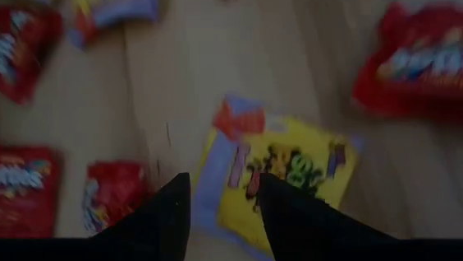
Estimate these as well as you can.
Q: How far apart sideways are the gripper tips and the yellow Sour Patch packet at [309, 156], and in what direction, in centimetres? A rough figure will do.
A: 5 to the right
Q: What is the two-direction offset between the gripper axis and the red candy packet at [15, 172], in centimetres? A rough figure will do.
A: 15 to the left, 4 down
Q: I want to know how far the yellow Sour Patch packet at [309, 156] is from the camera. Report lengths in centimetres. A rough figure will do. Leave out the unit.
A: 14
